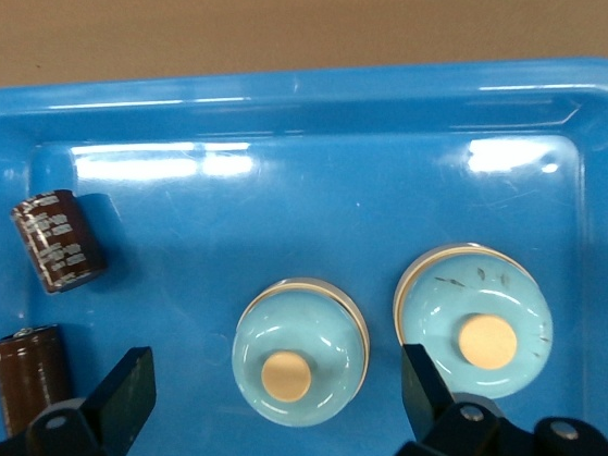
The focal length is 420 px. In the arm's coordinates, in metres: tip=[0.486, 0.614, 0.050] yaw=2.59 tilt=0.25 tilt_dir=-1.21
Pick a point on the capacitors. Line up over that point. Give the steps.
Capacitors: pixel (29, 373)
Spot straight below the gripper: (280, 350)
Gap right in the image ≈ -0.134 m
Gap up in the image ≈ -0.023 m
Image right, in the arm's axes = (cos(yaw), sin(yaw)) = (cos(2.59), sin(2.59)) = (-0.852, 0.524)
Image up, in the arm's axes = (-sin(yaw), cos(yaw)) = (-0.524, -0.852)
Move = gap right · image right + gap up · image up = -0.134 · (-0.852, 0.524) + (-0.023) · (-0.524, -0.852) = (0.126, -0.051) m
Target = tip + move = (0.486, 0.614) + (0.126, -0.051) = (0.612, 0.563) m
Length of the move = √(0.126² + (-0.051)²) = 0.136 m
Lined up to begin with (within 0.02 m)? 0.136 ≥ 0.02, so no
